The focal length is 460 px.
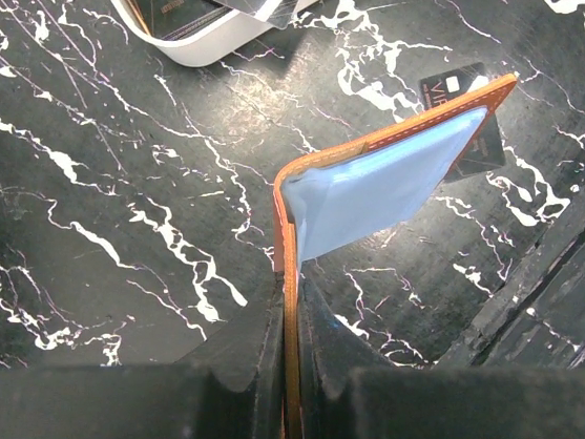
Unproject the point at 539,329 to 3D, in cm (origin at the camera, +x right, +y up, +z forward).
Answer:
(21.5, -9.6, 38.9)

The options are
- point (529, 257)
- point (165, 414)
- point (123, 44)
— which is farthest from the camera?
point (529, 257)

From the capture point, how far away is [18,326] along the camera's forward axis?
0.37m

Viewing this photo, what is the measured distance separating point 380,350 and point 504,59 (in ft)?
0.84

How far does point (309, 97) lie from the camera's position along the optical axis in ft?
1.17

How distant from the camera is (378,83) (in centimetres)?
35.7

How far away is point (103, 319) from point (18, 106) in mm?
180

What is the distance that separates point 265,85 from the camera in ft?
1.16

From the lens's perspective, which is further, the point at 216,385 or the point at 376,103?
the point at 376,103

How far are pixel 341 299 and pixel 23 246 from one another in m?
0.26

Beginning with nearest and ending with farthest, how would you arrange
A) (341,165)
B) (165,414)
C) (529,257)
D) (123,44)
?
(165,414) → (341,165) → (123,44) → (529,257)

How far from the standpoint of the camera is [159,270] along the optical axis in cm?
37.0

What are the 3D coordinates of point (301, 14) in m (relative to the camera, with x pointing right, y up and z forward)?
(0.007, 0.157, 0.349)

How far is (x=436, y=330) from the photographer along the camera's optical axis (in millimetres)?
383

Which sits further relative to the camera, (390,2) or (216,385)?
(390,2)

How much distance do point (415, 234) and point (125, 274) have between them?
0.786 feet

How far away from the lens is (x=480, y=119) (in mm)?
143

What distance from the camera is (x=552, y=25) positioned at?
0.35 m

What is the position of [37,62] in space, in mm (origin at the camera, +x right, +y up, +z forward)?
(-195, 120, 348)

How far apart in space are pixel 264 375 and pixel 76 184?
338 millimetres

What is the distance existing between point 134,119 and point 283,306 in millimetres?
289

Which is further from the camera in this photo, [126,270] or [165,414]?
[126,270]

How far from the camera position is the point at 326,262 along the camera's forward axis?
37.3 centimetres
